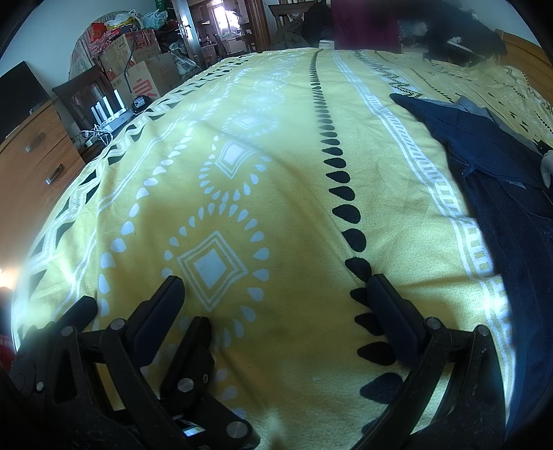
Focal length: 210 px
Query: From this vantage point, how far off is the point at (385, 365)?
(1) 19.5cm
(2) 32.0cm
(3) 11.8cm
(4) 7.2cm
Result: 4
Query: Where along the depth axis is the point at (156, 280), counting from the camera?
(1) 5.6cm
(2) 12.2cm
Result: 2
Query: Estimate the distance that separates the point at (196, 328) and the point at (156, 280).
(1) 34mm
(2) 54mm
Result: 2
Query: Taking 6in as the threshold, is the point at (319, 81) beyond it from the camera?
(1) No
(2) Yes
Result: 2
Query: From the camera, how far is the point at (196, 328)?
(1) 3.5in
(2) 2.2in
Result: 1
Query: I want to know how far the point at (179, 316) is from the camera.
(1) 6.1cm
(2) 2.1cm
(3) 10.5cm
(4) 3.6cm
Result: 3
